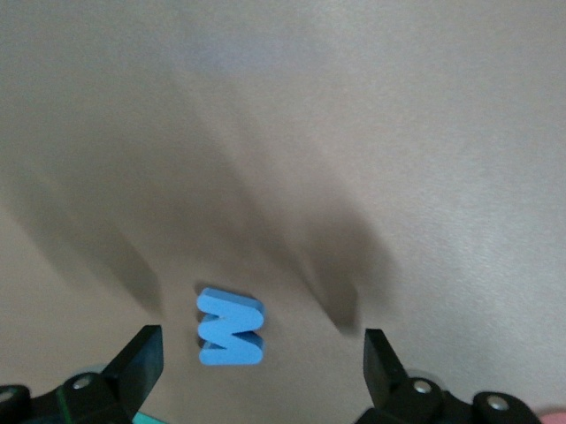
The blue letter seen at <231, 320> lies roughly 0.02 m from the fingertips.
